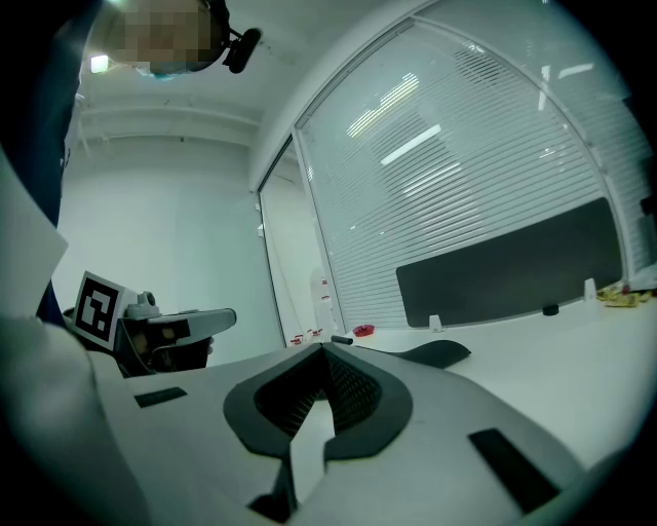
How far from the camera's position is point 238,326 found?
125.5cm

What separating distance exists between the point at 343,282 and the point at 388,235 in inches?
13.59

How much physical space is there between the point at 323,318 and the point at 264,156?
212.1cm

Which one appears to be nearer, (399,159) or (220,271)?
(399,159)

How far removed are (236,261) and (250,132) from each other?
198.7 cm

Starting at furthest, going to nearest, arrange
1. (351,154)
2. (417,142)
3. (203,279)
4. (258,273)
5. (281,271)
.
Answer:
(281,271) → (258,273) → (203,279) → (351,154) → (417,142)

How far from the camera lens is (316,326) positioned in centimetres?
204.6

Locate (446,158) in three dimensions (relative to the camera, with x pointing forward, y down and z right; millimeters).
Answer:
(416, -379, 437)

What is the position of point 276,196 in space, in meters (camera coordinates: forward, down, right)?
(2.201, -1.009, -0.758)

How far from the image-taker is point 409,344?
434 millimetres

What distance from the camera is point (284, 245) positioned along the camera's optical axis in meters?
2.087

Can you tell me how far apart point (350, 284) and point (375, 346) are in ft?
1.161

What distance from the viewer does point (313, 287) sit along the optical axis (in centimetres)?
219.4

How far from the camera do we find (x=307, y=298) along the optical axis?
2.092m

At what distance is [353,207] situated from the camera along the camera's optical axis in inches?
29.42

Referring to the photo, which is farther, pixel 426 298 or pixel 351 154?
pixel 351 154

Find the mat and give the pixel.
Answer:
[436,354]

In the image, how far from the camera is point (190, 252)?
115.0 cm
